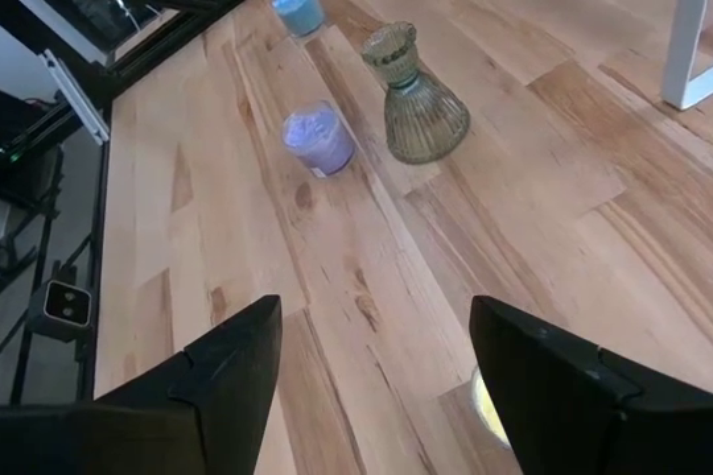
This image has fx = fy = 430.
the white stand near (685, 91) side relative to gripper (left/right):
right
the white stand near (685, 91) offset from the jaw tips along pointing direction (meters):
0.171
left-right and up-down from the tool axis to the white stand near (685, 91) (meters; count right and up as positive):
[0.192, 0.050]
